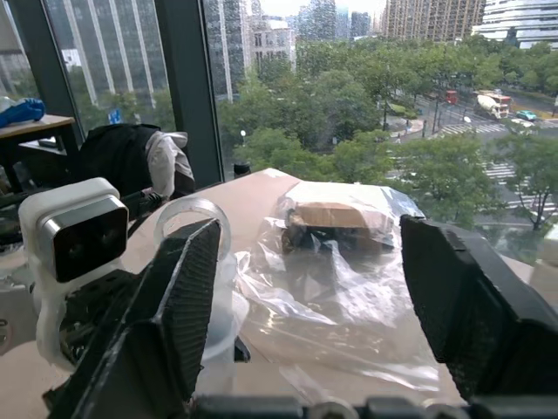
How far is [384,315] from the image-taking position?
349 mm

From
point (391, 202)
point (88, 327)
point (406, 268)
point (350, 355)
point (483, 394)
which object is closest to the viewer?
point (483, 394)

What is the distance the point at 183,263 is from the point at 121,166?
3.235 feet

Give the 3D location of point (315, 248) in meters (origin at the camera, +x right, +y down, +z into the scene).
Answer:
(0.054, 0.049, 0.443)

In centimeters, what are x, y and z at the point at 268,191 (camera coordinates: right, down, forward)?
(-0.9, -4.1, 75.7)

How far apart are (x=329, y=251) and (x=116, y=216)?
0.972ft

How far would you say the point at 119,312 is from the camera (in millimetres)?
63

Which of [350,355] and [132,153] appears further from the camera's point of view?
[132,153]

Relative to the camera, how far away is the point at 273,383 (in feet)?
1.09

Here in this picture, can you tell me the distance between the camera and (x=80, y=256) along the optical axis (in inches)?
7.09

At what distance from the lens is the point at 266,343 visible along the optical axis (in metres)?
0.37

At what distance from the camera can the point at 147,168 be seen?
3.092 ft

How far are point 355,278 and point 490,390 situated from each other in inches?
13.36

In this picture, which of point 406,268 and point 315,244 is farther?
point 315,244

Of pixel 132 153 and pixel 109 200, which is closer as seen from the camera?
pixel 109 200

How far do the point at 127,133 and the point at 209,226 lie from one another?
38.95 inches

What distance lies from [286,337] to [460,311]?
12.38 inches

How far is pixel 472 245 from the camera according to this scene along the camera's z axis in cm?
7.6

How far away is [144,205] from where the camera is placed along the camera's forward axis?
221mm

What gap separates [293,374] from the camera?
338 mm

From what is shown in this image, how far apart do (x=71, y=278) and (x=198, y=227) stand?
0.13m

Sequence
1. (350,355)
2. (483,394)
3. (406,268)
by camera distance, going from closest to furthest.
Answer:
(483,394) → (406,268) → (350,355)

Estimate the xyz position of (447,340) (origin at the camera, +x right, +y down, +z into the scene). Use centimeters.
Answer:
(3.8, 2.8, 7.3)
